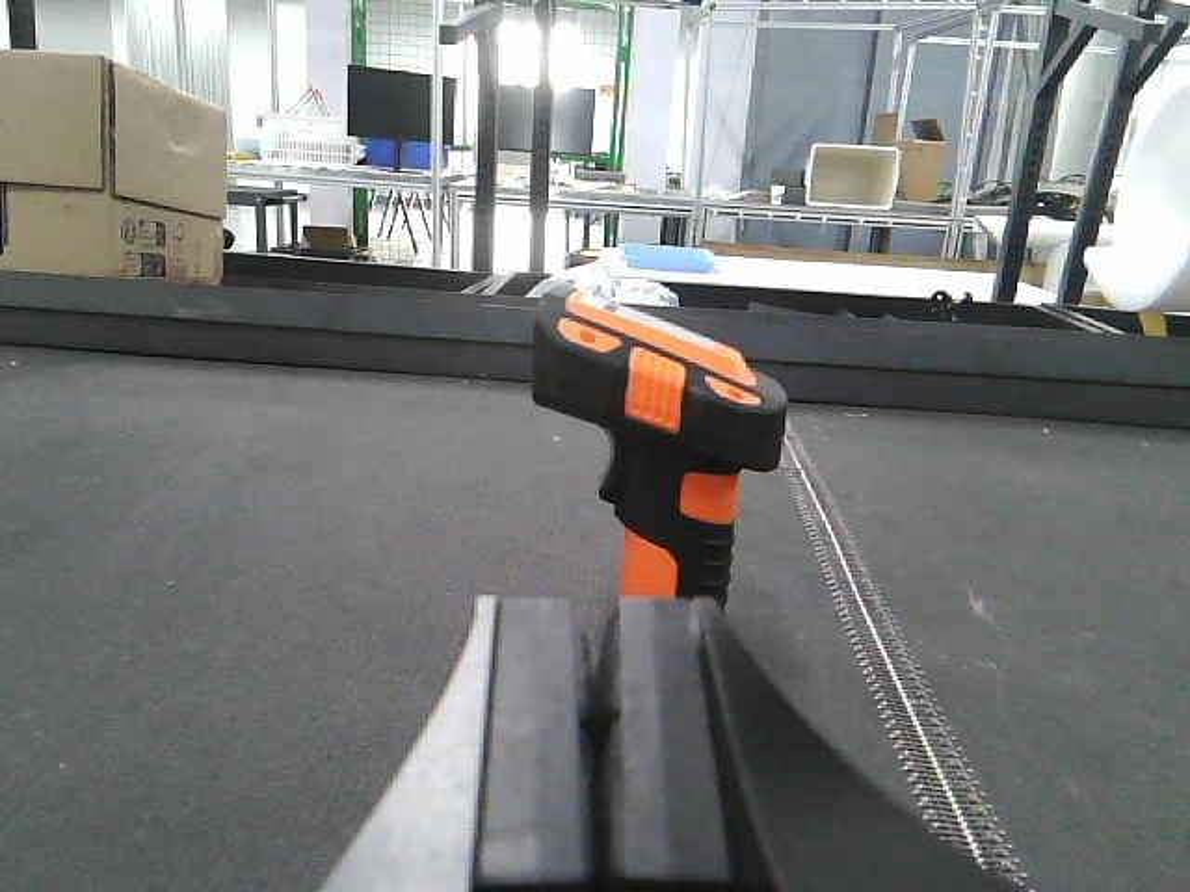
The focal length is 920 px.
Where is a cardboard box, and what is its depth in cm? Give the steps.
Pixel: (114, 158)
Edges: (105, 275), (117, 66)
Apparent size = sqrt((117 - 105)^2 + (275 - 66)^2) = 209 px
True size ≈ 21.2 cm
Distance = focal length * true size / apparent size = 920 * 21.2 / 209 = 93.3 cm
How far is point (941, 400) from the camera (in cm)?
93.0
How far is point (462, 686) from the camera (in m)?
0.099
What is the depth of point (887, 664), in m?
0.465
